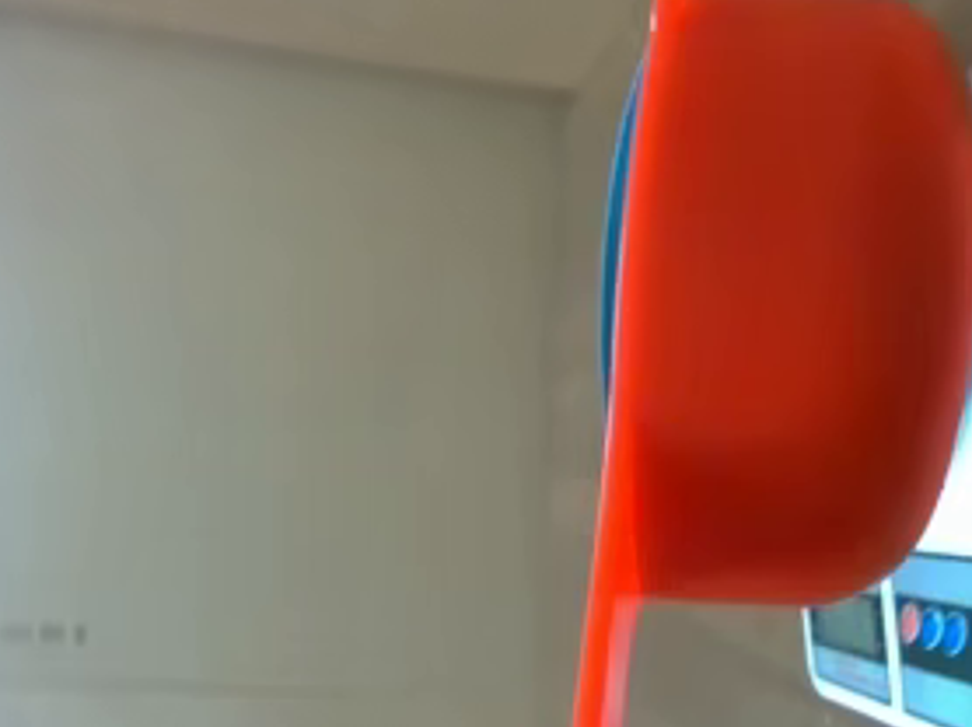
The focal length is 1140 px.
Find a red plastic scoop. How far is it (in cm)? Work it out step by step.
Position in the image: (805, 193)
Edges: (603, 481), (927, 512)
Apparent size = sqrt((927 - 603)^2 + (512 - 481)^2) = 325 px
True size ≈ 2.8 cm
Distance from the camera = focal length * true size / apparent size = 1140 * 2.8 / 325 = 9.8 cm
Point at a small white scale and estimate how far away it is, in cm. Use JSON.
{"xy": [935, 651], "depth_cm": 35.8}
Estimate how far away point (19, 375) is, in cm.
107.3
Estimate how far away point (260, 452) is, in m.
1.116
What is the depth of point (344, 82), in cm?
109.8
